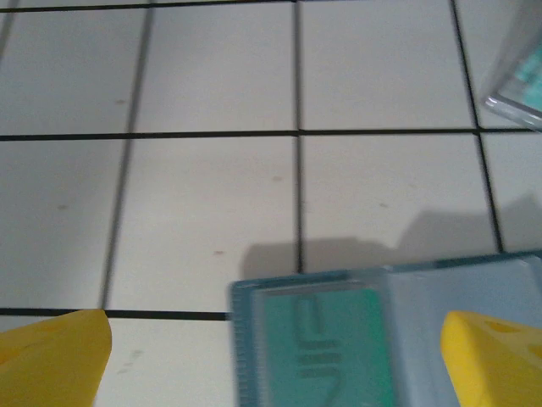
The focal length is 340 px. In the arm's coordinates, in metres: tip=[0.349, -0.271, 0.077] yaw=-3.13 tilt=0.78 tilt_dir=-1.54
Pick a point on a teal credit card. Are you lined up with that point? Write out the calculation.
Teal credit card: at (326, 348)
Going straight down, the gripper lands at: (277, 322)
Gap right in the image ≈ 0.022 m
Gap up in the image ≈ -0.011 m
Image right, in the arm's axes = (cos(yaw), sin(yaw)) = (cos(-3.13), sin(-3.13)) = (-1.000, -0.012)
Image up, in the arm's axes = (-sin(yaw), cos(yaw)) = (0.012, -1.000)
Move = gap right * image right + gap up * image up = 0.022 * (-1.000, -0.012) + (-0.011) * (0.012, -1.000) = (-0.022, 0.011) m
Goal = tip + move = (0.349, -0.271) + (-0.022, 0.011) = (0.327, -0.260) m
Length of the move = sqrt((-0.022)^2 + 0.011^2) = 0.025 m
Lined up (within 0.02 m)? 0.025 >= 0.02, so no
